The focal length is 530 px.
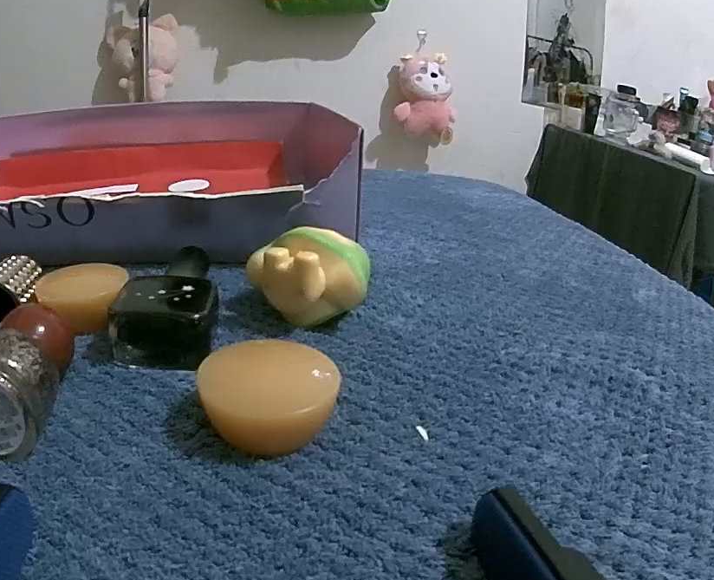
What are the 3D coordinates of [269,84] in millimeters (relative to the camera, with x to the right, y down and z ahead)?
(-219, -564, 1362)

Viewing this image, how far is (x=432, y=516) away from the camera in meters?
0.116

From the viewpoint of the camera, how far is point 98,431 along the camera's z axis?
128 mm

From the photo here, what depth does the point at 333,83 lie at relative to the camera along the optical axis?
1.394m

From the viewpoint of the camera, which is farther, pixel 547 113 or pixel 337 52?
pixel 547 113

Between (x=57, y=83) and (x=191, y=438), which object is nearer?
(x=191, y=438)

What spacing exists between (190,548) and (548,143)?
5.342ft

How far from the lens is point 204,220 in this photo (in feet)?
0.767

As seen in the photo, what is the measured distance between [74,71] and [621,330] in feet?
4.843

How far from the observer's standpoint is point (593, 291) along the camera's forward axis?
271 mm

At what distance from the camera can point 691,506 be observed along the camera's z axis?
0.398 ft

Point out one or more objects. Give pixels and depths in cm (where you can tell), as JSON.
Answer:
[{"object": "pink open box", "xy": [87, 218], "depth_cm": 21.9}, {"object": "studded gold tube", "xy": [4, 287], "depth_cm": 15.9}, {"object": "glitter jar", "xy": [0, 395], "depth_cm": 10.5}, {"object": "black bottle", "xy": [166, 306], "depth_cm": 16.1}, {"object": "dark side table", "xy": [710, 200]}, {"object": "yellow-green toy", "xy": [309, 274], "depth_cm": 18.2}]

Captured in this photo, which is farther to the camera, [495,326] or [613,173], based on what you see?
[613,173]

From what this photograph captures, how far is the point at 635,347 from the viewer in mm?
211

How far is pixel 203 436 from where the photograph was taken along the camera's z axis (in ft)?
0.435

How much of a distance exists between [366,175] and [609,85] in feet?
4.714

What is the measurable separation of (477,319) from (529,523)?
0.440 feet

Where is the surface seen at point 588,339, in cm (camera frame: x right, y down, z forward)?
(10.1, 1.9, 21.4)
